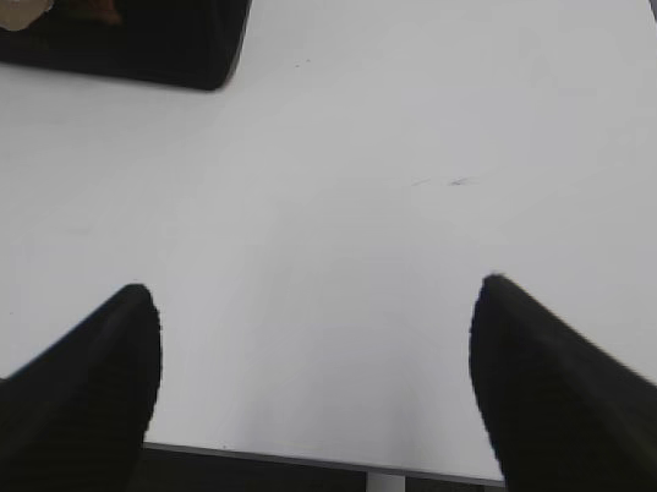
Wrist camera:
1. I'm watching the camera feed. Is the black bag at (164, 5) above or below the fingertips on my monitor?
Above.
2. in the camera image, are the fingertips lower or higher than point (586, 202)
Lower.
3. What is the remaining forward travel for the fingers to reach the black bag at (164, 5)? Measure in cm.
Roughly 27.4 cm.
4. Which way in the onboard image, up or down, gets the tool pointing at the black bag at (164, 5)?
Up.
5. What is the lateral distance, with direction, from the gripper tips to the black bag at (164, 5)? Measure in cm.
Left: 8.6 cm.
